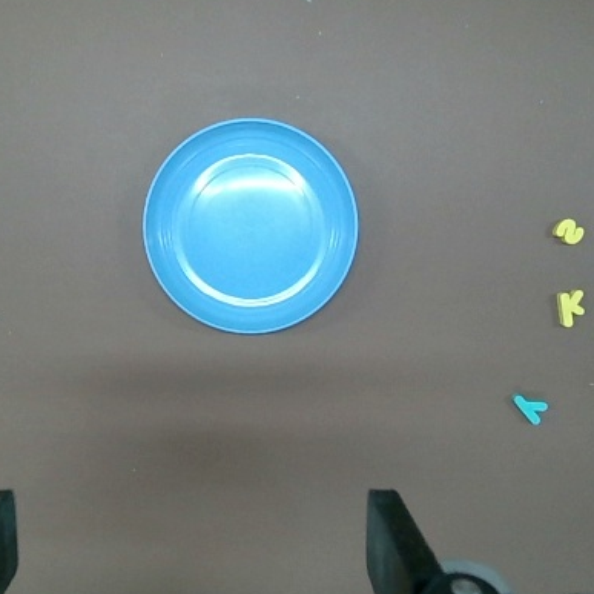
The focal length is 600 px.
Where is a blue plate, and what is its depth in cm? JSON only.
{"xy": [250, 217], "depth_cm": 56.1}
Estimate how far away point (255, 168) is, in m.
0.557
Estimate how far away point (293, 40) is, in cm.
55.8
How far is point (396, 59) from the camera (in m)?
0.556
